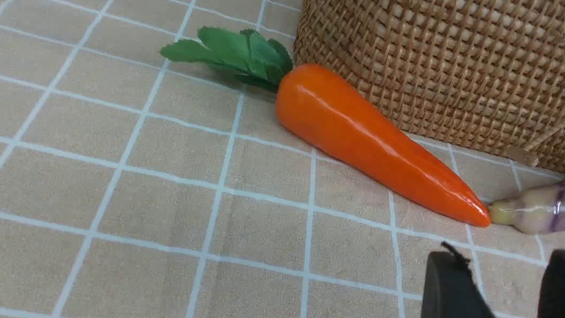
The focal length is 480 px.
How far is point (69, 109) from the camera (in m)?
0.254
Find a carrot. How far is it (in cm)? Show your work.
Position in the image: (325, 112)
Edges: (198, 34), (483, 205)
Apparent size = √((483 − 198)² + (205 − 34)²) = 332 px
Physical size ≈ 19.9 cm
Distance from the camera = focal length × physical size ÷ apparent size = 480 × 19.9 ÷ 332 = 28.8 cm
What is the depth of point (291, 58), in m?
0.352
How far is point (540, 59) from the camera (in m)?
0.269
